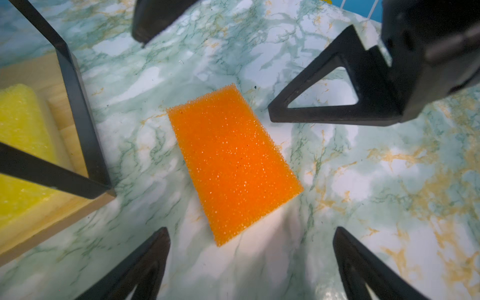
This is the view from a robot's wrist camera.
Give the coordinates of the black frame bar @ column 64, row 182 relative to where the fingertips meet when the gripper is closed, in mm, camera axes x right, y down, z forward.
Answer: -104, -28, 0
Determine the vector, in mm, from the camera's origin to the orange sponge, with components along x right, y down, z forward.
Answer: -5, 27, 120
